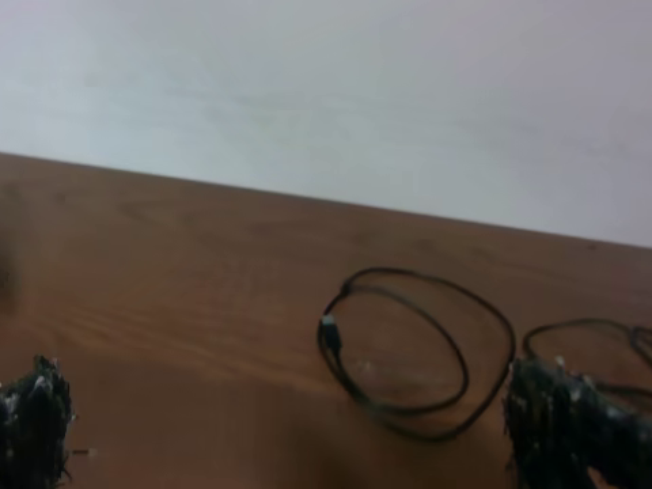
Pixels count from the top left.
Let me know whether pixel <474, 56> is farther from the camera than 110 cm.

no

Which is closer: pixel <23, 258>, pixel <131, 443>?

Should be pixel <131, 443>.

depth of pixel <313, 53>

It's roughly 56.8 cm from the lens.

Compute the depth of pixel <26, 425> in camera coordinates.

The camera is 7.7 cm from pixel <26, 425>.

